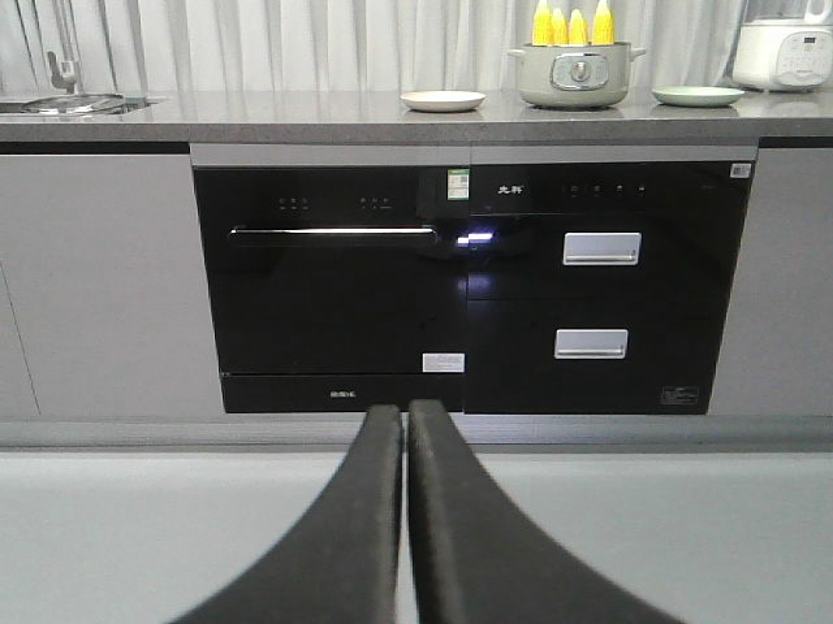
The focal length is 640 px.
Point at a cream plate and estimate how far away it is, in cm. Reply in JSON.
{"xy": [443, 99], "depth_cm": 152.3}
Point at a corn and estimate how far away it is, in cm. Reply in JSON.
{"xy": [573, 24], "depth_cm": 151.6}
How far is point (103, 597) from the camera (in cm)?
120.6
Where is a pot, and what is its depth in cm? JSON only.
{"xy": [575, 77], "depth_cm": 135.4}
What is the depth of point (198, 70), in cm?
187.6
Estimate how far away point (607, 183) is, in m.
1.350
